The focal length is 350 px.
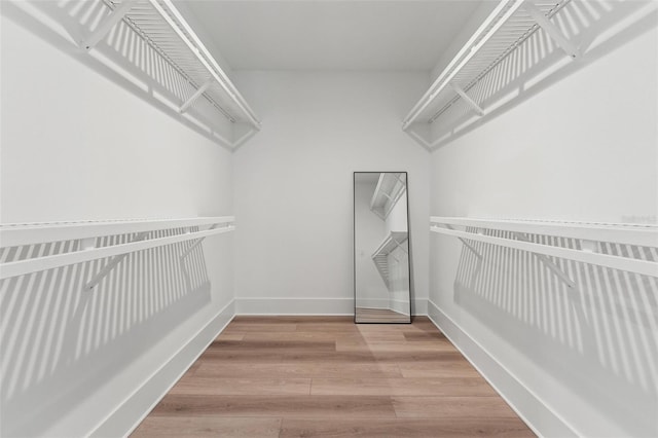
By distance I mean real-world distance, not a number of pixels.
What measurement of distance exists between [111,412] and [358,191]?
251 centimetres

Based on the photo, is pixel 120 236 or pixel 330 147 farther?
pixel 330 147

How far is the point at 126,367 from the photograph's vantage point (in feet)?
5.22

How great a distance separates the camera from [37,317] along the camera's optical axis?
1.11 meters

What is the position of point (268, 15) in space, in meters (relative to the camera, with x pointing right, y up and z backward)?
(-0.42, 1.41, -2.46)

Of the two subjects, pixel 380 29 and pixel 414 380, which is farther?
pixel 380 29

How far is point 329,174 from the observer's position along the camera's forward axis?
11.2 feet

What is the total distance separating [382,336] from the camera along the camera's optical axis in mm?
2875

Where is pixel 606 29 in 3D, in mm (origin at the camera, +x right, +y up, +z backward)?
(952, 652, -1219)

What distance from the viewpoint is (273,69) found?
132 inches

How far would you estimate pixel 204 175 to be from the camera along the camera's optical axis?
102 inches

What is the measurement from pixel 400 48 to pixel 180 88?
1789mm

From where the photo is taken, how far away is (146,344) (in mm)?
1768

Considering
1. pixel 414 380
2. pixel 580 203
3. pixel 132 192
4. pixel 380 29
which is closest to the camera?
pixel 580 203

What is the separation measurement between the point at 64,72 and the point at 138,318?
108 centimetres

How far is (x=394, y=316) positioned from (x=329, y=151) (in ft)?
5.45

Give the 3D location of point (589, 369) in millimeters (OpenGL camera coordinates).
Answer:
(961, -555, -1308)

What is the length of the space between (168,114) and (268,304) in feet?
6.69

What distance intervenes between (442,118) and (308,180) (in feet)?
4.34

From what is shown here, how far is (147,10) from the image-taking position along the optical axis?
148 cm

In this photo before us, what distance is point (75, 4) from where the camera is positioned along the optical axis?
1.26 m

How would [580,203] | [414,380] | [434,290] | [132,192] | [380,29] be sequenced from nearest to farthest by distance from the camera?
[580,203] → [132,192] → [414,380] → [380,29] → [434,290]

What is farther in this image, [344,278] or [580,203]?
[344,278]
